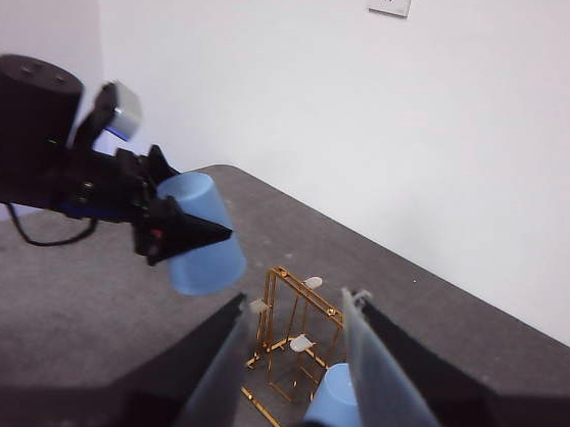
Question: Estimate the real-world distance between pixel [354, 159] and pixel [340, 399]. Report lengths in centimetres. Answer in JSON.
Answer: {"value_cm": 59.1}

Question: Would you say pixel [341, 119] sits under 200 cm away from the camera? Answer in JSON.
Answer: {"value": true}

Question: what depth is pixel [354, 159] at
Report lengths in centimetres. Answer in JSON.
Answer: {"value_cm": 97.2}

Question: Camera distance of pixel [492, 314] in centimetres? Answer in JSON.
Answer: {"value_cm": 84.6}

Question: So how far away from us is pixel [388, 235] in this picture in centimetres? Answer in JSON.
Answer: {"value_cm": 98.1}

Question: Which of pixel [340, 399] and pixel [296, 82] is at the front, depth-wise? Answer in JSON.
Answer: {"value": "pixel [340, 399]"}

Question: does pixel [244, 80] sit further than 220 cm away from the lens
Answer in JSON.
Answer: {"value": false}

